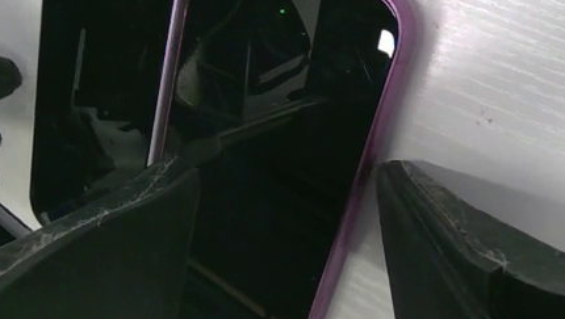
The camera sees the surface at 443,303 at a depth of 4 inches.
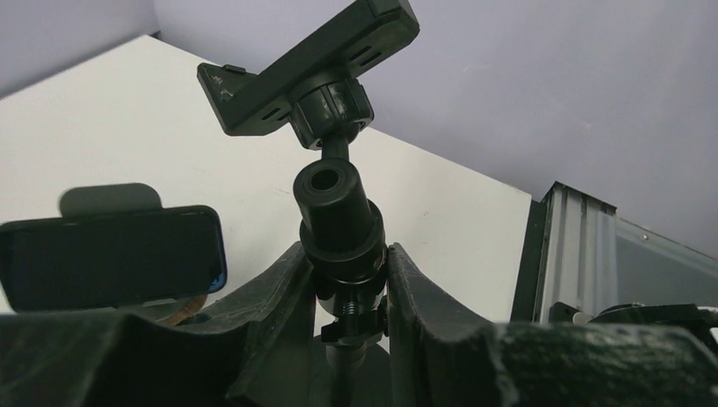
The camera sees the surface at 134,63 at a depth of 23 inches.
